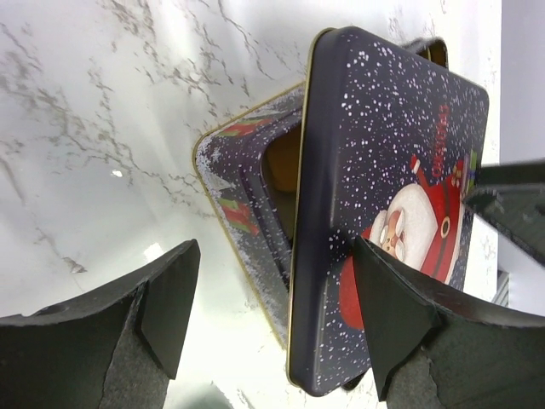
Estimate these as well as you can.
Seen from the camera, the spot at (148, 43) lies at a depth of 14.8cm.
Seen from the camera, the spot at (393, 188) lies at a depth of 16.2cm.
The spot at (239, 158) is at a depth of 13.4cm.
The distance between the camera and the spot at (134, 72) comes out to 14.6cm.
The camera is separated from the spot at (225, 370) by 20.7cm.
